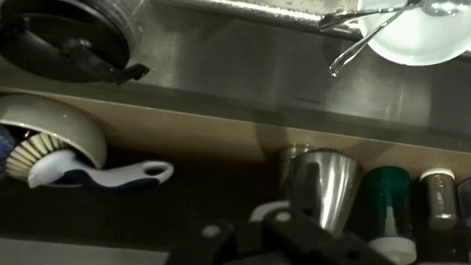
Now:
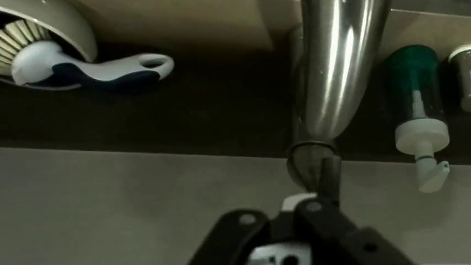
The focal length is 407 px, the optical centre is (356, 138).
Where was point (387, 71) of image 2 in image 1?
[364, 185]
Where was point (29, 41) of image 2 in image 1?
[48, 150]
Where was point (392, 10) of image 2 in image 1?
[371, 139]
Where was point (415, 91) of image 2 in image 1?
[389, 207]
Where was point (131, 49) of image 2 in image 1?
[137, 155]
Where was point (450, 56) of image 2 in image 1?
[420, 177]
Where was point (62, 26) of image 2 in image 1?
[80, 140]
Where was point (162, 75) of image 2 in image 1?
[161, 181]
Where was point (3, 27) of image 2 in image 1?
[28, 138]
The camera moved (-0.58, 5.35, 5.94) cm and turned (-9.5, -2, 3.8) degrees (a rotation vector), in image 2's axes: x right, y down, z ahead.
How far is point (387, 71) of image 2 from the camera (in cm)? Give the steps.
In image 1: (364, 185)
Lens distortion: small
Corrected for the turn = (364, 185) rotated by (9.5, 2, -3.8) degrees = (379, 116)
Disparity in y = 116 − 71 = 45 px
Pixels from centre = 116 − 138 = -22 px
Depth = (focal length × move down − pixels from centre × move ahead) ÷ disparity = (407 × 5.35 − (-22) × 5.94) ÷ 45 = (2177.45 − (-130.68)) ÷ 45 = 2308.13 ÷ 45 = 51.3 cm
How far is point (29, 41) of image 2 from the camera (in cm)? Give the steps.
In image 1: (48, 150)
Lens distortion: small
Corrected for the turn = (48, 150) rotated by (9.5, 2, -3.8) degrees = (68, 102)
Disparity in y = 102 − 41 = 61 px
Pixels from centre = 102 − 138 = -36 px
Depth = (focal length × move down − pixels from centre × move ahead) ÷ disparity = (407 × 5.35 − (-36) × 5.94) ÷ 61 = (2177.45 − (-213.84)) ÷ 61 = 2391.29 ÷ 61 = 39.2 cm
